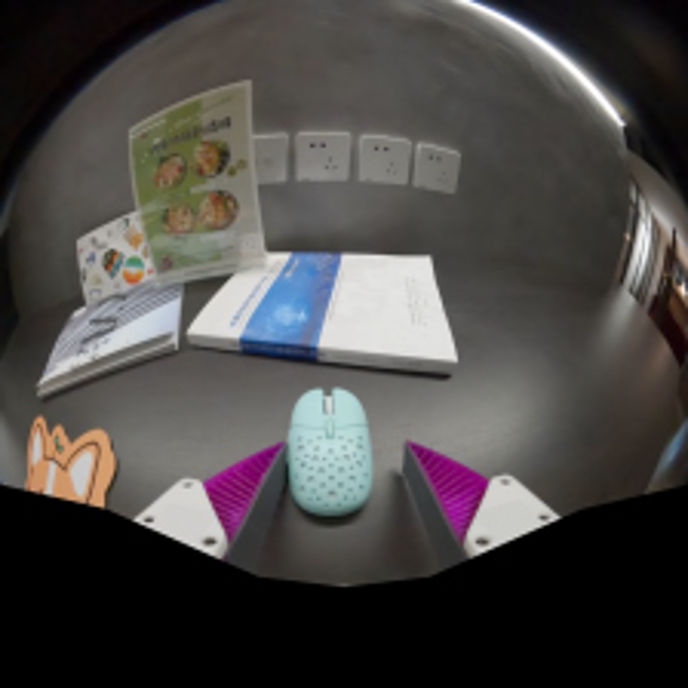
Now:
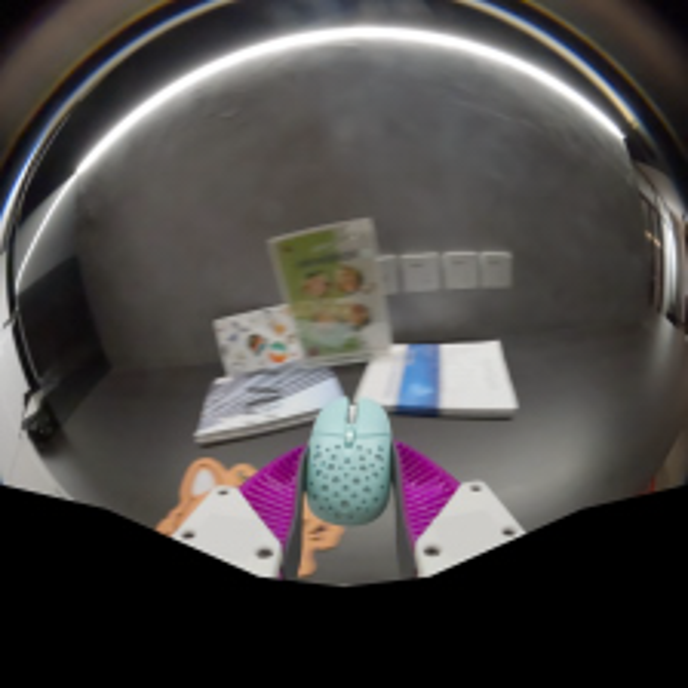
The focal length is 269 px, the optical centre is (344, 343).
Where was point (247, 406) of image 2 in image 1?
[81, 344]
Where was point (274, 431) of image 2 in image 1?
[97, 378]
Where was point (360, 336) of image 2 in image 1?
[226, 240]
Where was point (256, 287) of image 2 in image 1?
[119, 191]
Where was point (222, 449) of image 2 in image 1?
[55, 404]
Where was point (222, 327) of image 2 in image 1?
[83, 246]
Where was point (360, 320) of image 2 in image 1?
[224, 217]
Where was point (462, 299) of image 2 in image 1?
[381, 199]
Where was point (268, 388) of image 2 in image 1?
[109, 317]
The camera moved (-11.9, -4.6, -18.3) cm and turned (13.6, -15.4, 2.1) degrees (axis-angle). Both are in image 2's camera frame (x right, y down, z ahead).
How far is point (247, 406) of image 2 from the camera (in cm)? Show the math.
In image 1: (81, 344)
Lens distortion: too large to triangulate
Estimated depth ≈ 52.2 cm
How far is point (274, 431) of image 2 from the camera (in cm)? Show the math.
In image 1: (97, 378)
Lens distortion: too large to triangulate
Estimated depth ≈ 46.9 cm
